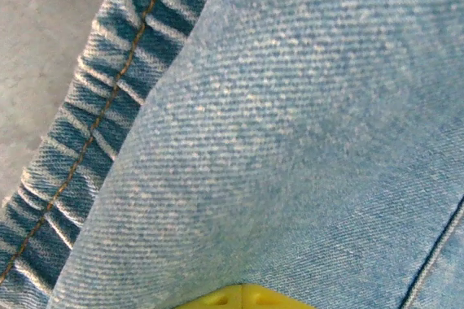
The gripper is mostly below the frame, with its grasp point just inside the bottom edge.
Gripper needs to go left or right to reach the stitched hem near (x=114, y=90)?
Answer: Left
What's the along-axis gap between the gripper tips and the stitched hem near (x=114, y=90)?
Answer: 0.027 m
Find how much the stitched hem near (x=114, y=90) is above or below the end effector axis, per the wrist camera.
Answer: 0.056 m up
